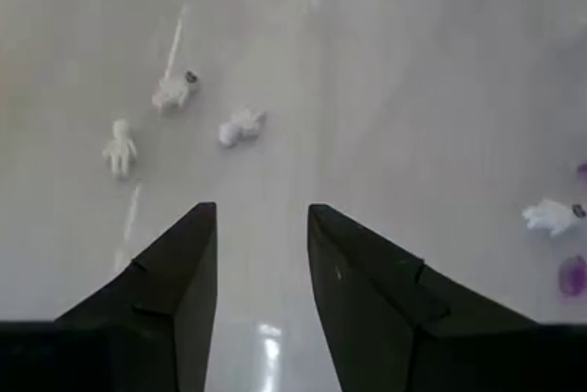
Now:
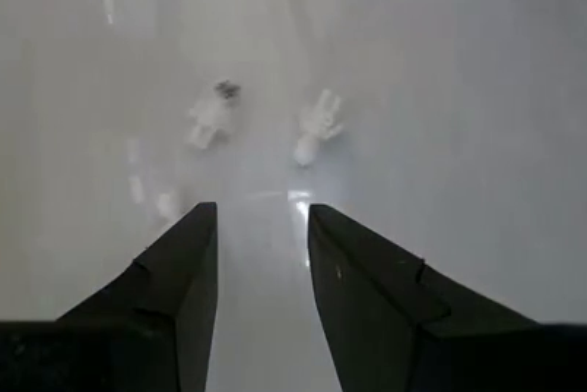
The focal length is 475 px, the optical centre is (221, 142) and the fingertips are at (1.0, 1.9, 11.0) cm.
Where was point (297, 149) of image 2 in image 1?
[222, 130]
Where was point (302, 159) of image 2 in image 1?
[223, 136]
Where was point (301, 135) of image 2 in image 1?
[227, 121]
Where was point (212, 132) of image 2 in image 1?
[169, 97]
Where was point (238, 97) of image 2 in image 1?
[197, 84]
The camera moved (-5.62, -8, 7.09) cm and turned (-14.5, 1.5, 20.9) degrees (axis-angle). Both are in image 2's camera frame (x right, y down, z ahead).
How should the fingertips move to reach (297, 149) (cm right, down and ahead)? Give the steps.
Same point in image 1: (222, 130)
Lens distortion: small
Corrected for the turn = (222, 130) rotated by (14.5, -1.5, -20.9) degrees = (183, 12)
Disparity in y = 12 − 149 = -137 px
Pixels from centre = 12 − 142 = -130 px
Depth = (focal length × move down − pixels from centre × move ahead) / disparity = (475 × (-8) − (-130) × 7.09) / (-137) = (-3800 − (-921.7)) / (-137) = -2878.3 / (-137) = 21.0 cm
Right of the camera = (x − centre x) × depth / focal length = (297 − 221) × 21.0 / 475 = 3.4 cm
Down from the camera = (y − centre y) × depth / focal length = (149 − 142) × 21.0 / 475 = 0.3 cm
From the fingertips = (right, down, depth) − fingertips = (3.4, 0.3, 21.0) − (1.0, 1.9, 11.0) = (2.4, -1.6, 10.0) cm
Would the fingertips close on that exact spot? no
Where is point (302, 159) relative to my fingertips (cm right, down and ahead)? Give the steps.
Same point in image 1: (223, 136)
Lens distortion: small
Corrected for the turn = (223, 136) rotated by (14.5, -1.5, -20.9) degrees = (186, 17)
Disparity in y = 17 − 159 = -142 px
Pixels from centre = 17 − 142 = -125 px
Depth = (focal length × move down − pixels from centre × move ahead) / disparity = (475 × (-8) − (-125) × 7.09) / (-142) = (-3800 − (-886.25)) / (-142) = -2913.75 / (-142) = 20.5 cm
Right of the camera = (x − centre x) × depth / focal length = (302 − 221) × 20.5 / 475 = 3.5 cm
Down from the camera = (y − centre y) × depth / focal length = (159 − 142) × 20.5 / 475 = 0.7 cm
From the fingertips = (right, down, depth) − fingertips = (3.5, 0.7, 20.5) − (1.0, 1.9, 11.0) = (2.5, -1.2, 9.5) cm
Would the fingertips close on that exact spot? no
